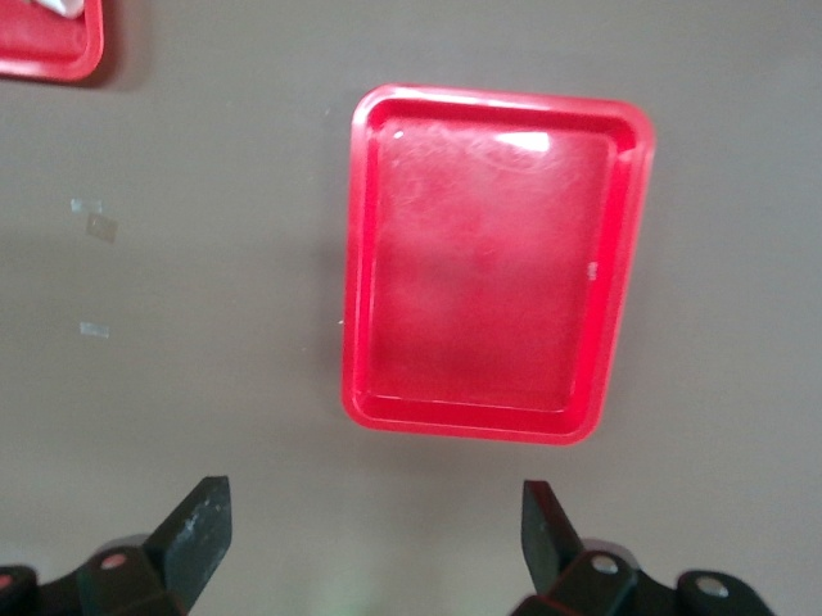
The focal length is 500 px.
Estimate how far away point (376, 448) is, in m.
0.56
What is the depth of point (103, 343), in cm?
53.6
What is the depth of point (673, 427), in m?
0.53
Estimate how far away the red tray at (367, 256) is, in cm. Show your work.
True size ≈ 33.0 cm
Opposite edges: (479, 436), (505, 94)
Apparent size = √((505 - 479)² + (436 - 94)²) = 343 px
Depth = focal length × true size / apparent size = 500 × 33.0 / 343 = 48.1 cm
